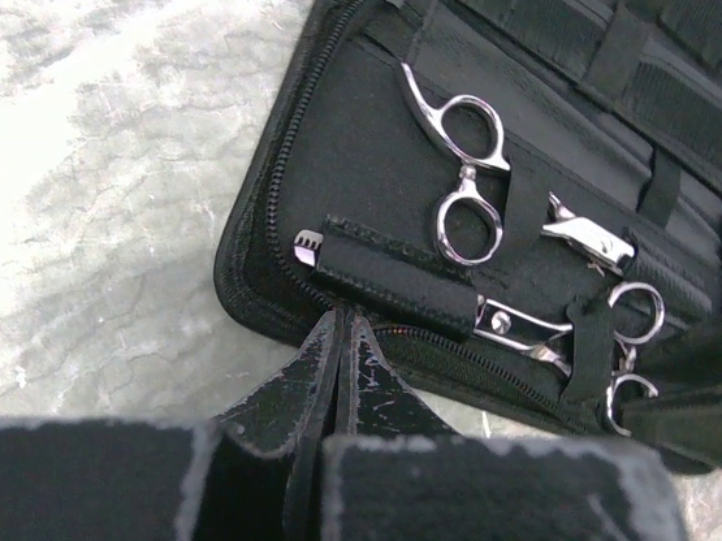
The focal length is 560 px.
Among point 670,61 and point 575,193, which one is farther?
point 670,61

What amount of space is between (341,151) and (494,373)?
0.085 m

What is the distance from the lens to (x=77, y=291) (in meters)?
0.132

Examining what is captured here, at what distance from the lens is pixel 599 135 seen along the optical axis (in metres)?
0.213

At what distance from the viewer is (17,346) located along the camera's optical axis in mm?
126

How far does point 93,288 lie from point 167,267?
0.70 inches

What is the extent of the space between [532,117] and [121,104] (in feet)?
0.448

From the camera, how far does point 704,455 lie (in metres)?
0.177

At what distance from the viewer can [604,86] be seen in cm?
21.3

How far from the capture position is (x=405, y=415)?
8.2cm

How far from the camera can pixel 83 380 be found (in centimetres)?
13.1

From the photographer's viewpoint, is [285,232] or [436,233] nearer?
[285,232]

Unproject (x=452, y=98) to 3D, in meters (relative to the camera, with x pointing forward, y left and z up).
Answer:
(0.181, -0.030, 0.056)

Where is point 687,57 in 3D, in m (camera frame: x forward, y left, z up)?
(0.230, -0.137, 0.089)

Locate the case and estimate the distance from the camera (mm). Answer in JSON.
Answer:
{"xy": [262, 258], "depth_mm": 147}

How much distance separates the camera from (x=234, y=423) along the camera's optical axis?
78 millimetres

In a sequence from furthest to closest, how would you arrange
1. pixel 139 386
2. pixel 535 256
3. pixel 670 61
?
pixel 670 61
pixel 535 256
pixel 139 386
